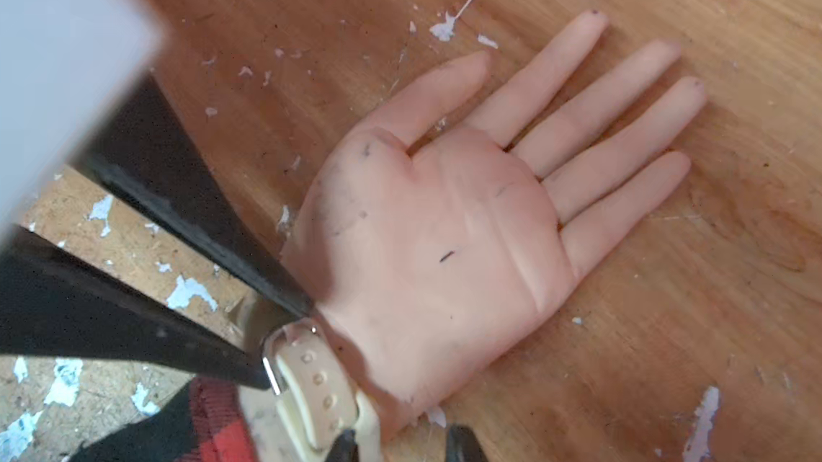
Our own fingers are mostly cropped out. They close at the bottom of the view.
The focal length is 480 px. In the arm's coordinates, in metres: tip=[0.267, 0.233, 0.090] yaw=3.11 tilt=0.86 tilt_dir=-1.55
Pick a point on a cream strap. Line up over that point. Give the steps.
Cream strap: at (322, 403)
Going straight down, the gripper lands at: (415, 432)
Gap right in the image ~ -0.022 m
Gap up in the image ~ 0.008 m
Image right, in the arm's axes = (cos(yaw), sin(yaw)) = (cos(3.11), sin(3.11)) = (-1.000, 0.032)
Image up, in the arm's axes = (-sin(yaw), cos(yaw)) = (-0.032, -1.000)
Move = gap right * image right + gap up * image up = -0.022 * (-1.000, 0.032) + 0.008 * (-0.032, -1.000) = (0.022, -0.009) m
Target = tip + move = (0.267, 0.233) + (0.022, -0.009) = (0.289, 0.224) m
Length of the move = sqrt(0.022**2 + (-0.009)**2) = 0.024 m
Lined up before moving (within 0.02 m)? 0.024 >= 0.02, so no
